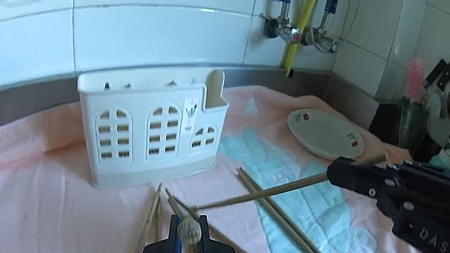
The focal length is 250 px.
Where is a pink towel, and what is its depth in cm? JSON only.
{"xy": [32, 222], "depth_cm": 26.2}
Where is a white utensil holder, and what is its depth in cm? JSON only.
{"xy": [152, 137], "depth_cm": 30.8}
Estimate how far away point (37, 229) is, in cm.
25.7
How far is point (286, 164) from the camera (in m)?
0.42
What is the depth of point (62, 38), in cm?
32.1
